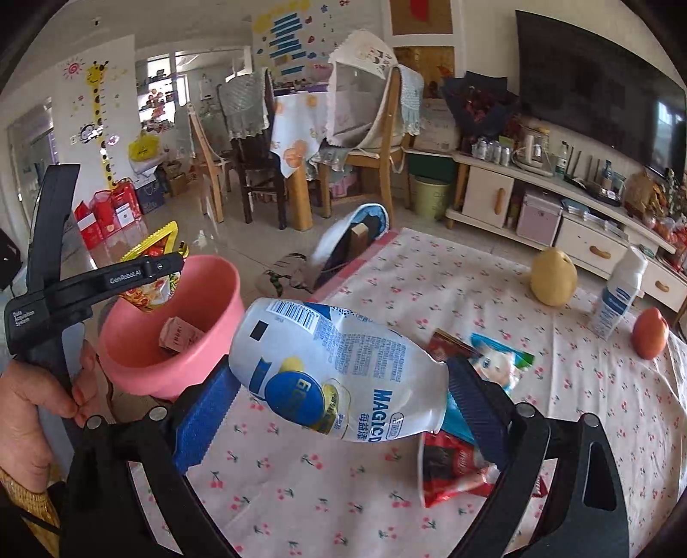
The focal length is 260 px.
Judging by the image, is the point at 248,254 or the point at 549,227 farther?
the point at 248,254

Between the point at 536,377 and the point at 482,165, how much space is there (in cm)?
122.5

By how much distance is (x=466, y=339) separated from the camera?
278 mm

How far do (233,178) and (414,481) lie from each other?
273.8cm

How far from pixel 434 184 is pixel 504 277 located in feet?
3.939

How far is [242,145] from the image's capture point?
1.335 metres

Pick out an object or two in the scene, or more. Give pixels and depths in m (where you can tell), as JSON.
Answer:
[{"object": "red wrapper", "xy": [455, 468], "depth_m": 0.155}, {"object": "dark television", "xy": [601, 90]}, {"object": "white drink bottle", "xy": [339, 369], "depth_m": 0.095}, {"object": "blue snack packet", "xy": [498, 365], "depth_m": 0.207}, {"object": "cherry-print tablecloth", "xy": [558, 412]}, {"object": "upright white bottle", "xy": [618, 296]}]

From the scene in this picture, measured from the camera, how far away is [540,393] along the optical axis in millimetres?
207

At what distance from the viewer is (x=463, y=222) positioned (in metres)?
1.344

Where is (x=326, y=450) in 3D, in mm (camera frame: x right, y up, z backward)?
(-15, -139, -191)

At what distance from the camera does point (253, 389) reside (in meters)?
0.089

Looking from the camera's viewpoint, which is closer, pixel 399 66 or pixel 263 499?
pixel 263 499

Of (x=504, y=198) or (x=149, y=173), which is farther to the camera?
(x=149, y=173)

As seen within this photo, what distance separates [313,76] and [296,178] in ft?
2.122

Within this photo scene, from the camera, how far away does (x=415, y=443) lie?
19.1 cm

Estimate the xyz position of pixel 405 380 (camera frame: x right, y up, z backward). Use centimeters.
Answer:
(2.3, -3.7, -9.7)

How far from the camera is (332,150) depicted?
4.270 feet

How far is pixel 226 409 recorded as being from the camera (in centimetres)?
9.1
